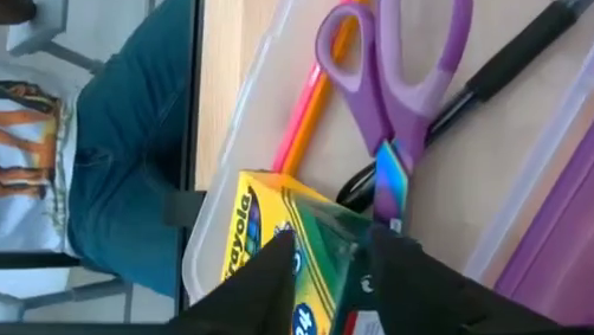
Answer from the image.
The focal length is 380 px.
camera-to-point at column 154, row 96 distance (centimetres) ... 67
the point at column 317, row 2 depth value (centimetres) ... 21
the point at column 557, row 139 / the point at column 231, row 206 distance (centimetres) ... 18
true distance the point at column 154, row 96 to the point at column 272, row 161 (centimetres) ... 51
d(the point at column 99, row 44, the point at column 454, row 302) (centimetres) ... 251
